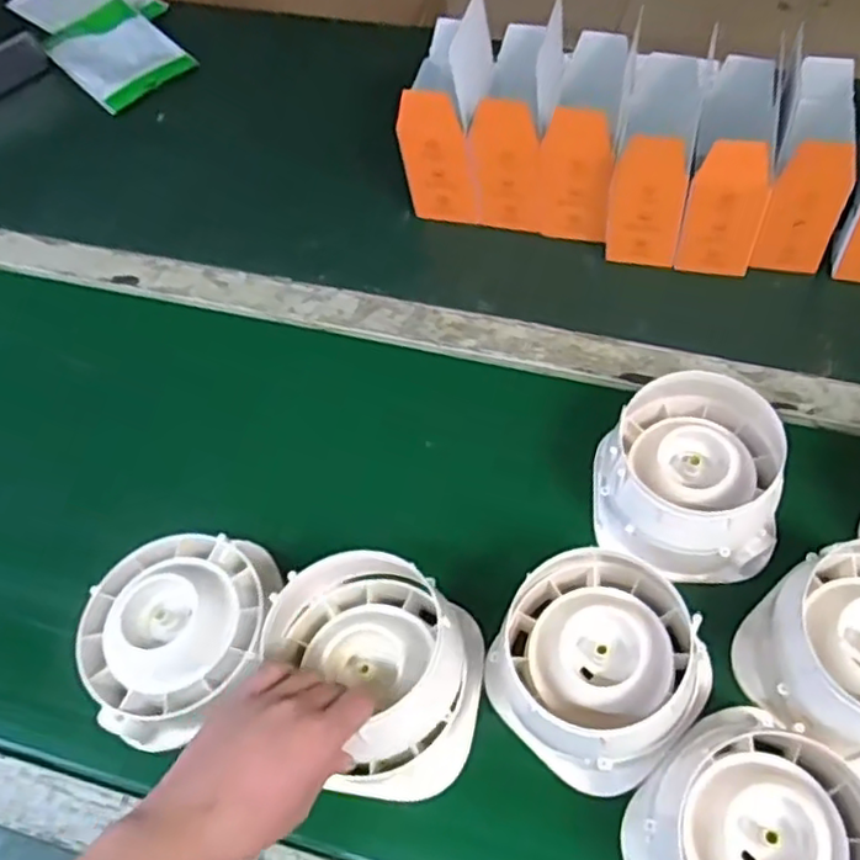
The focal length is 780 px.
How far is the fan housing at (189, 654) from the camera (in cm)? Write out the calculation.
Opposite edges: (178, 534), (178, 749)
True size ≈ 15.4 cm
Apparent size = 749 - 534 = 215 px
Depth = focal length * true size / apparent size = 780 * 15.4 / 215 = 55.9 cm
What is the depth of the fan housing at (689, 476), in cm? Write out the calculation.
Opposite edges: (689, 370), (689, 583)
True size ≈ 15.7 cm
Apparent size = 583 - 370 = 213 px
Depth = focal length * true size / apparent size = 780 * 15.7 / 213 = 57.5 cm
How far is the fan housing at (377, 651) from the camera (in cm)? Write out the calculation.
Opposite edges: (367, 549), (367, 799)
True size ≈ 16.6 cm
Apparent size = 799 - 549 = 250 px
Depth = focal length * true size / apparent size = 780 * 16.6 / 250 = 51.8 cm
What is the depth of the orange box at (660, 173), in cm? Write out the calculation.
Opposite edges: (670, 54), (636, 264)
True size ≈ 18.9 cm
Apparent size = sqrt((670 - 636)^2 + (264 - 54)^2) = 213 px
Depth = focal length * true size / apparent size = 780 * 18.9 / 213 = 69.2 cm
